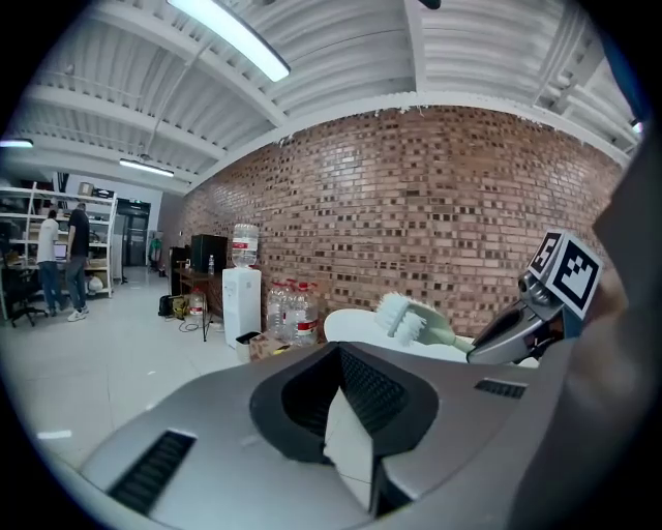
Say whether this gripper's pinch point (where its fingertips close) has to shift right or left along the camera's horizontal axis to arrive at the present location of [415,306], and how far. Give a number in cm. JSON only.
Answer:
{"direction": "right", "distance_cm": 9.5}

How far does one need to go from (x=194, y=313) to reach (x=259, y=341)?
4.579ft

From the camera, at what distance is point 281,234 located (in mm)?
1544

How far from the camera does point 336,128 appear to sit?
1.299 meters

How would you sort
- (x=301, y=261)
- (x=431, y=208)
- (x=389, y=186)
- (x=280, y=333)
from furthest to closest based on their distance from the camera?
(x=301, y=261) > (x=280, y=333) > (x=389, y=186) > (x=431, y=208)

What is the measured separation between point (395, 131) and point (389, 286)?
1.309 m

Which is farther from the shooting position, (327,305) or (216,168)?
(216,168)

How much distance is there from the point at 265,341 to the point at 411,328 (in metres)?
1.333

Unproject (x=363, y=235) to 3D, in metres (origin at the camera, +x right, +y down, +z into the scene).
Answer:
(0.233, -0.197, 1.200)

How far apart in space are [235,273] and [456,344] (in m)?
1.589

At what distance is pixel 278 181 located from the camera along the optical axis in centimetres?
158.6

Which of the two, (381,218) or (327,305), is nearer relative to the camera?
(381,218)

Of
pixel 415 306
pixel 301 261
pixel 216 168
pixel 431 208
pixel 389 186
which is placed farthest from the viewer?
pixel 216 168

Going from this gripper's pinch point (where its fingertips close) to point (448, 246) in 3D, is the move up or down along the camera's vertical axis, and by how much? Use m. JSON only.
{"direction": "up", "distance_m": 0.149}

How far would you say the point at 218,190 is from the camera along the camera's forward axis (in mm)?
2192

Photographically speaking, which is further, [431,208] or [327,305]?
[327,305]

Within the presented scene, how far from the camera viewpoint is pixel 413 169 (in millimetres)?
1034

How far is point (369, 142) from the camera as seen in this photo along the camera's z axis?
116.9cm

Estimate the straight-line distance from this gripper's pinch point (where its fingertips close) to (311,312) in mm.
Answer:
1099

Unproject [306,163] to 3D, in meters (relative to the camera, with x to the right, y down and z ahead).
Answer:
(-0.277, -0.999, 1.435)

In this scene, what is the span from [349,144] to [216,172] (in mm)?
2614

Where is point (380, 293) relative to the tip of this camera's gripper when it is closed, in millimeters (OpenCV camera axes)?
(343, 196, 1032)

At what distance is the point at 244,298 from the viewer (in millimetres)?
1370

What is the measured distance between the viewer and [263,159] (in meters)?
1.720

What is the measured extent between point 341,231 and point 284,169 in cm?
102.6

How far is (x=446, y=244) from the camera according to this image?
3.123 ft

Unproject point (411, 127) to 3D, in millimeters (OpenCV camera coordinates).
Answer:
(662, -1139, 1015)
